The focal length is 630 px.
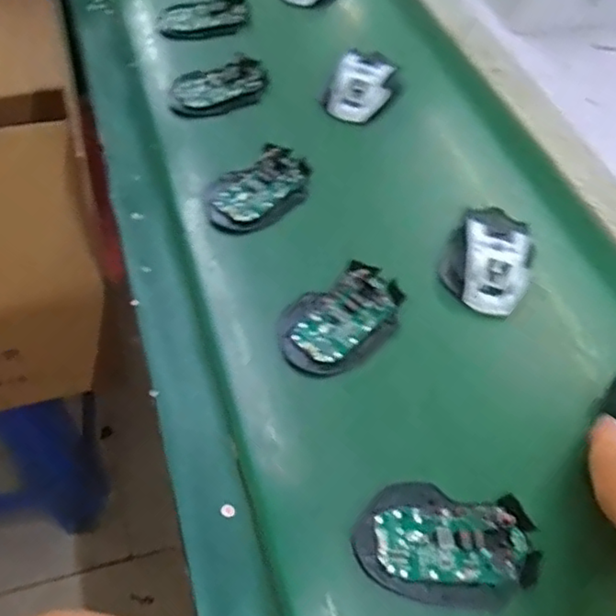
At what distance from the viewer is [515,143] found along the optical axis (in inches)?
27.00

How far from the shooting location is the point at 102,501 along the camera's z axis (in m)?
1.132

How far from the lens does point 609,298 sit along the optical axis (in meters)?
0.590

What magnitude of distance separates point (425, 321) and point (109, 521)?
34.47 inches

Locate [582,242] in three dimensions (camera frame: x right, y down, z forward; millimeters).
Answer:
(254, -61, 618)

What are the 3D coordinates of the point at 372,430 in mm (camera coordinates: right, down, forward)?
(57, 112, 586)

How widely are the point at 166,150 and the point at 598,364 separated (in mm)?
452

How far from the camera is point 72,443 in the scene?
102.1 cm

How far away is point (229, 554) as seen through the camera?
1.368 ft

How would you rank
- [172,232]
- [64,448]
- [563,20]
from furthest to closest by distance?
[64,448]
[563,20]
[172,232]

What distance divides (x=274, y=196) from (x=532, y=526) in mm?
344

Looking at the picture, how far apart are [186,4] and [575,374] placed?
60.8 cm

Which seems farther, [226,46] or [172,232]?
[226,46]

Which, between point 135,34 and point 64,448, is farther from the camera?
point 64,448

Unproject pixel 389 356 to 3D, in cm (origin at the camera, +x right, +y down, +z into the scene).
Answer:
(7.2, 4.4, 58.5)

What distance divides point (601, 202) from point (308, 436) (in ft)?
1.240

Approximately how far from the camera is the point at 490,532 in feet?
1.431

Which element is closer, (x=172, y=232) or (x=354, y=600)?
(x=354, y=600)

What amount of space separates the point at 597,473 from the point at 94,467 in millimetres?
874

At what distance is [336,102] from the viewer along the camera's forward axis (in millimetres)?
680

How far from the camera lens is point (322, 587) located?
442mm

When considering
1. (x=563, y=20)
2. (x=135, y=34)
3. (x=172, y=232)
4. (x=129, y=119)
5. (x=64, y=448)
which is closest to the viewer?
(x=172, y=232)

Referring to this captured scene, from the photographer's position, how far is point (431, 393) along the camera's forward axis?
0.590 meters
